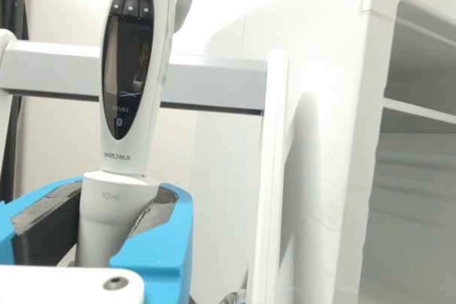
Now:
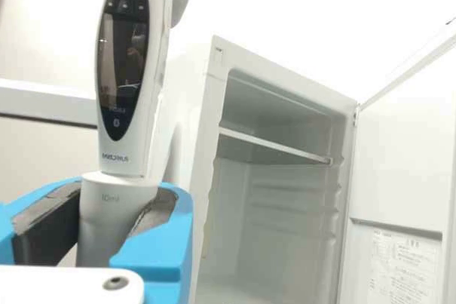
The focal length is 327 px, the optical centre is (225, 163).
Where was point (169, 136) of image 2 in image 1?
[289, 111]
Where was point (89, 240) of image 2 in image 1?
moved
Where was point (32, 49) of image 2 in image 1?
[74, 3]
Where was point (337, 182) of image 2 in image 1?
out of view
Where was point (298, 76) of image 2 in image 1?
out of view
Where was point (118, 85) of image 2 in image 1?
moved
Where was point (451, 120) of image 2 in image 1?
out of view
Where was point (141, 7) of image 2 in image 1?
moved
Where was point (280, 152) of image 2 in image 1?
[434, 123]
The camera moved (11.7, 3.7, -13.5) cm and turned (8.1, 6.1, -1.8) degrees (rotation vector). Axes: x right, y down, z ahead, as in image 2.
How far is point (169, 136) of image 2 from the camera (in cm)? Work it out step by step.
In image 1: (289, 111)
Lens distortion: small
With the camera's turn undone = (289, 111) rotated by (-8.1, -6.1, 1.8) degrees = (254, 160)
Shift in x = 254 - 169 = 85 px
Pixels from centre = 254 - 225 = 29 px
Depth = (focal length * move right - pixels from centre * move ahead) / shift = (327 * 11.7 - 29 * (-13.5)) / 85 = (3825.9 - (-391.5)) / 85 = 4217.4 / 85 = 49.6 cm
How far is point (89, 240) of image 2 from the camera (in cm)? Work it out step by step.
In image 1: it moved, so can't triangulate
Estimated depth: about 11.4 cm
